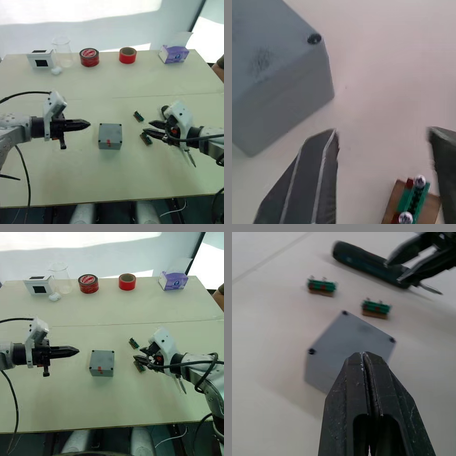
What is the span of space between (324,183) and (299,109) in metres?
0.124

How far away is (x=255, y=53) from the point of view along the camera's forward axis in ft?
0.545

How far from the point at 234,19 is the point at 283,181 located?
0.455ft

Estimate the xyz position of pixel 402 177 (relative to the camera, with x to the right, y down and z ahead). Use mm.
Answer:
(34, 38, 177)

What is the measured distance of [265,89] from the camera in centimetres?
16.0

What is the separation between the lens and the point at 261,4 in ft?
0.607

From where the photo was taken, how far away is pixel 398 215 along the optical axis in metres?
0.161

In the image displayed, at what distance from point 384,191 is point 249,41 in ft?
0.367

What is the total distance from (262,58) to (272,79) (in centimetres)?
1.4

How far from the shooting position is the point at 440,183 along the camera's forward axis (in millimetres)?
87

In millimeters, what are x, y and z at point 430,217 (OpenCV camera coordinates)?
(46, 56, 161)

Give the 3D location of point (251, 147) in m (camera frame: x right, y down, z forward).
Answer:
(-0.055, 0.021, 0.187)

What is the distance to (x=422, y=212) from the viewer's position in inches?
6.38

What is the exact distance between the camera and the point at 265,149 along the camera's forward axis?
0.196 meters

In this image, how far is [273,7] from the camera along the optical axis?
18.2 centimetres

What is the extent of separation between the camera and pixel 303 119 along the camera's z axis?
20.1 centimetres

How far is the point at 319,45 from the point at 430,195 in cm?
10.1

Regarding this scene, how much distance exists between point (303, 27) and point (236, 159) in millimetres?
90
